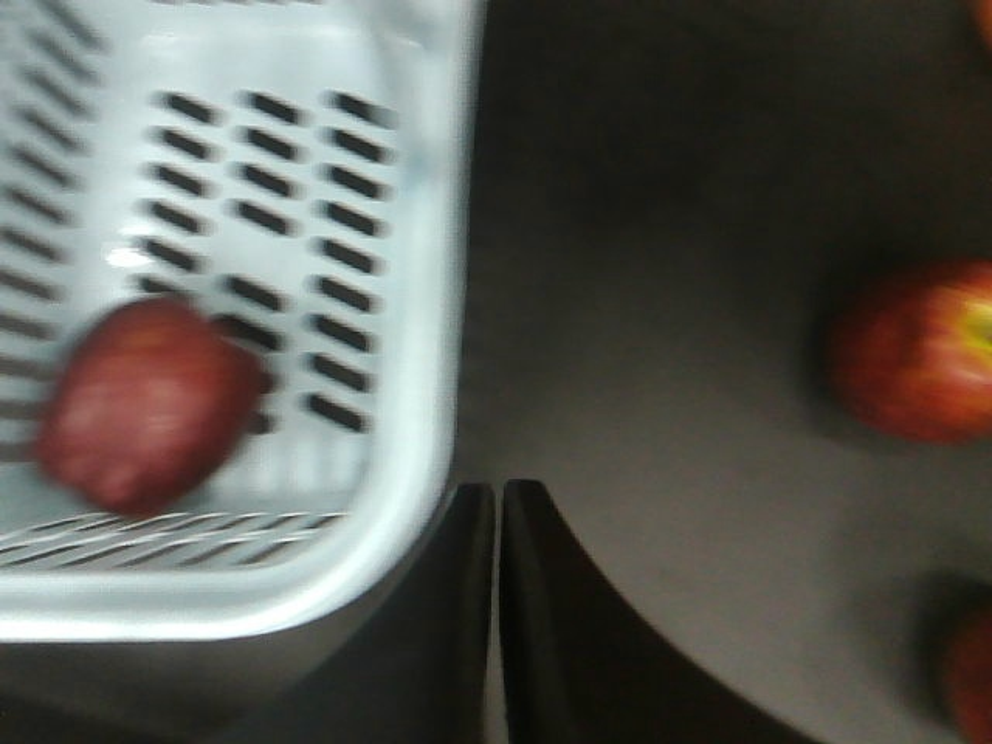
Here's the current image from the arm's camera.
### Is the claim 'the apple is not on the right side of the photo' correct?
Yes

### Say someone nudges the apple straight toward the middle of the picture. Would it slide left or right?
Right

